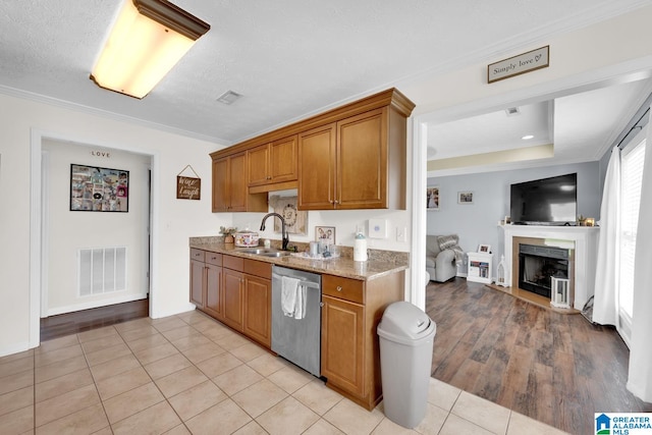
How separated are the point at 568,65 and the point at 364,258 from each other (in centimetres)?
190

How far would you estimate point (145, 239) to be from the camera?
4.23 m

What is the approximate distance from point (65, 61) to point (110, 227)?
2560 millimetres

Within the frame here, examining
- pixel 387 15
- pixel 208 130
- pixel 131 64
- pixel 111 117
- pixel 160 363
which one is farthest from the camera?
pixel 208 130

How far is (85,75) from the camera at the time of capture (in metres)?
2.30

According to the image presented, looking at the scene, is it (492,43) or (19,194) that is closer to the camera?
(492,43)

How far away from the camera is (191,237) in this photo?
3797 millimetres

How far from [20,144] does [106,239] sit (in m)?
1.67

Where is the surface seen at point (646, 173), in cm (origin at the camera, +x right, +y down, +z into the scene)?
(218, -30, 182)

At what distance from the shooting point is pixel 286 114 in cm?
312

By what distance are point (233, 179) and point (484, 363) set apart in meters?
3.47

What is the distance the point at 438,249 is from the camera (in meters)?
5.56

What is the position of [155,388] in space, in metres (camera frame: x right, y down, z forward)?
(-1.31, 1.31, 2.04)

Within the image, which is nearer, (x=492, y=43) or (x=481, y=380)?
(x=492, y=43)

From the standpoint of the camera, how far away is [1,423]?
169cm

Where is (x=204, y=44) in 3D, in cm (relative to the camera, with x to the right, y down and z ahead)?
(-85, -120, 185)

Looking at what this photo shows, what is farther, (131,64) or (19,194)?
(19,194)

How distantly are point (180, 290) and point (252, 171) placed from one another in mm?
1957

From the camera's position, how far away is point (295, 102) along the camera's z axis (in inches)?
110

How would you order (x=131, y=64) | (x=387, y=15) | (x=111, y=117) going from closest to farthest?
(x=387, y=15) → (x=131, y=64) → (x=111, y=117)

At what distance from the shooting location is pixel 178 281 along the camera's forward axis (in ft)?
12.0

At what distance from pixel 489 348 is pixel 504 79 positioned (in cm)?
248

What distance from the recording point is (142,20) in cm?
157
